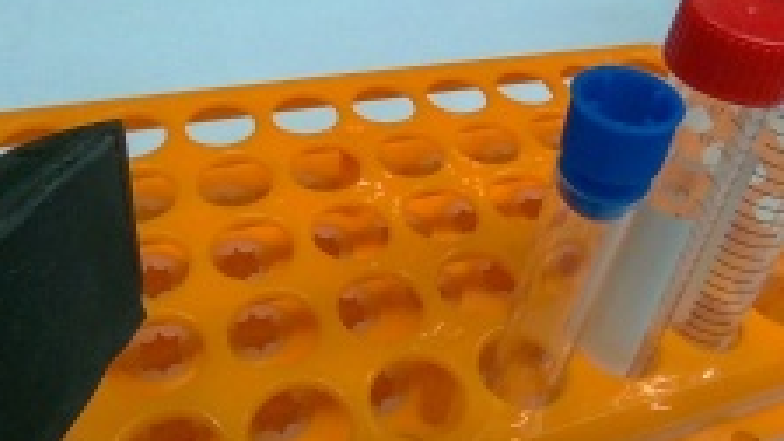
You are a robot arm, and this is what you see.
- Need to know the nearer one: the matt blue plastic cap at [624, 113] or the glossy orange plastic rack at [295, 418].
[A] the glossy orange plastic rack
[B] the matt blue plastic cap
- [B] the matt blue plastic cap
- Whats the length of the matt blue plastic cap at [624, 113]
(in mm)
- 23 millimeters
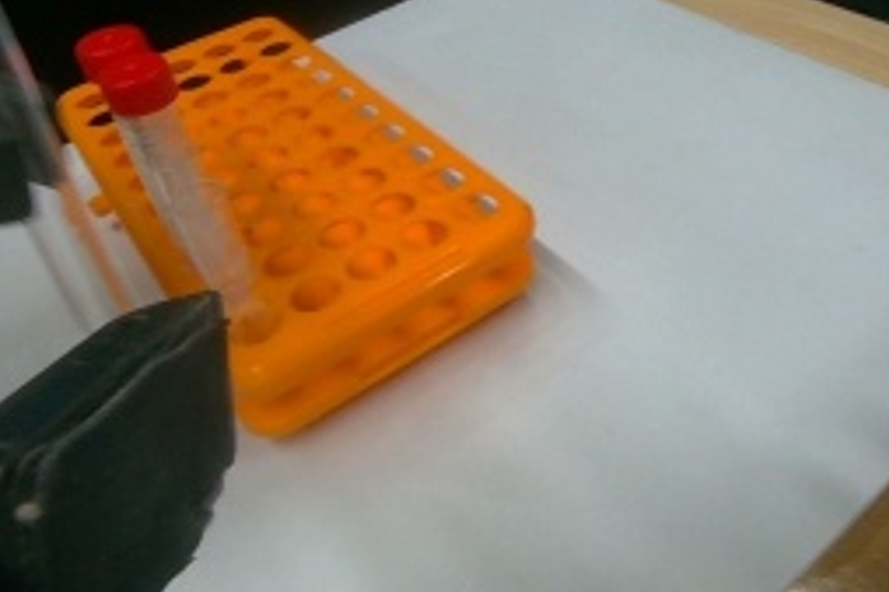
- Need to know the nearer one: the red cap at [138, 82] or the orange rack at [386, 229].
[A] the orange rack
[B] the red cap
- [B] the red cap
